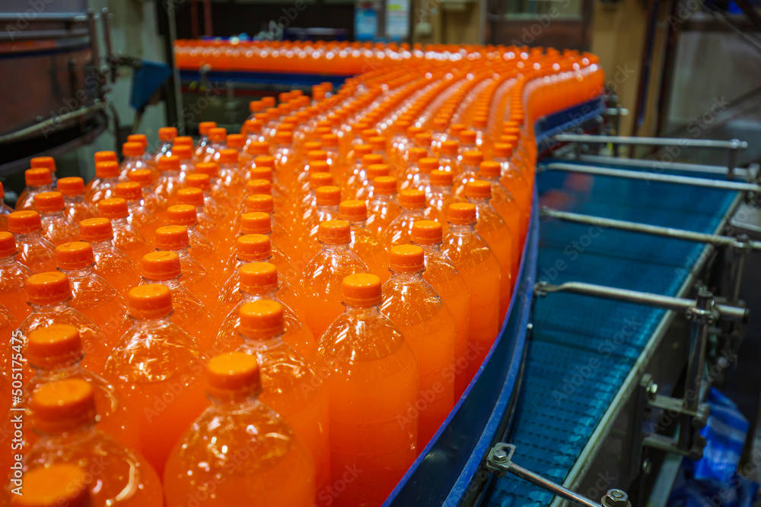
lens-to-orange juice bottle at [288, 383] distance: 0.57 meters
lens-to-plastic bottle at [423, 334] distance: 0.68 meters
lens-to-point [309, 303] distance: 0.73 meters
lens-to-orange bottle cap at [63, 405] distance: 0.46 meters
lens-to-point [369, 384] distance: 0.61 meters
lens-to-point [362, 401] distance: 0.62 meters
